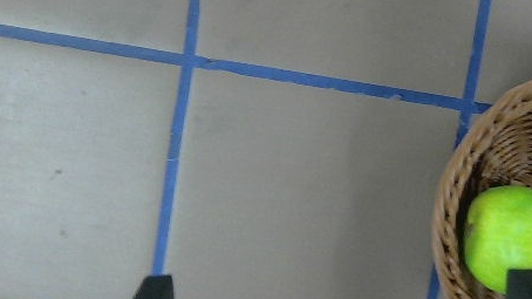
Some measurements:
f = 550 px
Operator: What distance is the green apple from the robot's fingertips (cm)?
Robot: 27.7 centimetres
